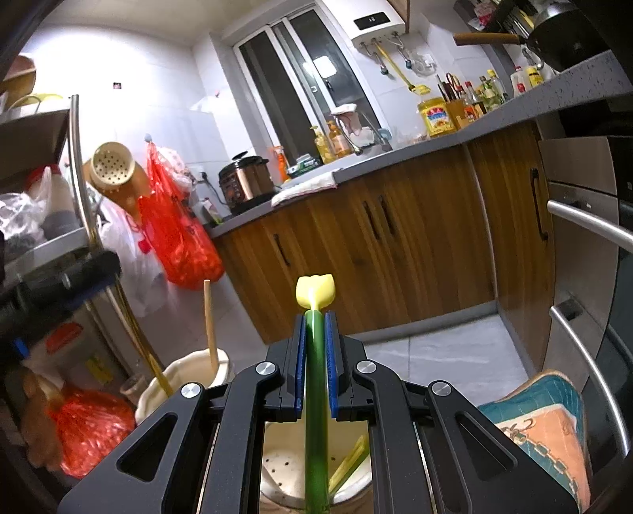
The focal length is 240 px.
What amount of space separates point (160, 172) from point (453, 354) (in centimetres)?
145.7

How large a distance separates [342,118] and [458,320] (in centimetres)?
111.3

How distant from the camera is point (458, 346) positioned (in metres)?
0.846

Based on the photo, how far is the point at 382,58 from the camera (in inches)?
40.56

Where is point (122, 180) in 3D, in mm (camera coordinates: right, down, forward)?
(-775, -326, 701)

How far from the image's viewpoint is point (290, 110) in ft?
4.830

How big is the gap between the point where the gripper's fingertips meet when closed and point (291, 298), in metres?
1.017

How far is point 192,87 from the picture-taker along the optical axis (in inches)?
46.45

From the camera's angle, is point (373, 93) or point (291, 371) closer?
point (291, 371)

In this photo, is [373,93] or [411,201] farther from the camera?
[373,93]

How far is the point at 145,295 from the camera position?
2.101 feet

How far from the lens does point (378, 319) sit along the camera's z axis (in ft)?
3.414

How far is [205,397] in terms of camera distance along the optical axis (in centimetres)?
6.6

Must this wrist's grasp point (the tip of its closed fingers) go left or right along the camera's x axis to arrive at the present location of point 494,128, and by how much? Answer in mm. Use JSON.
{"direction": "right", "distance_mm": 392}

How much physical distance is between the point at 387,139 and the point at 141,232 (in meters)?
1.241

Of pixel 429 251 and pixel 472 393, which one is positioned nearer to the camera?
pixel 472 393

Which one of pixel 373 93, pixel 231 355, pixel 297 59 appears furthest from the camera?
pixel 297 59

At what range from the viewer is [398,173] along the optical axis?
2.627 ft

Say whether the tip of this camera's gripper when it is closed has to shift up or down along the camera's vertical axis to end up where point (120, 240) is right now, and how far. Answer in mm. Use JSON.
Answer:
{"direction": "up", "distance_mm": 98}

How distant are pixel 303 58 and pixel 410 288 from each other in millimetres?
1678

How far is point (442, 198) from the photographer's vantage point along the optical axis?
0.783m

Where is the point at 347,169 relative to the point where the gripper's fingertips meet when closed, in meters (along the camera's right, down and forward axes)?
(0.110, -0.366, 0.697)

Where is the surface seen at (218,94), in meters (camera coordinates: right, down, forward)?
(-0.670, -1.144, 1.282)

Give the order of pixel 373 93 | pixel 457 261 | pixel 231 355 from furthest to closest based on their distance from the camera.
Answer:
pixel 373 93
pixel 231 355
pixel 457 261

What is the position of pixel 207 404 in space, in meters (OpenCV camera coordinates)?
(-0.037, 0.048, 0.066)

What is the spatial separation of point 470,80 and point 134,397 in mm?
1670

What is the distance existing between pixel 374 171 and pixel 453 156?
0.303 meters
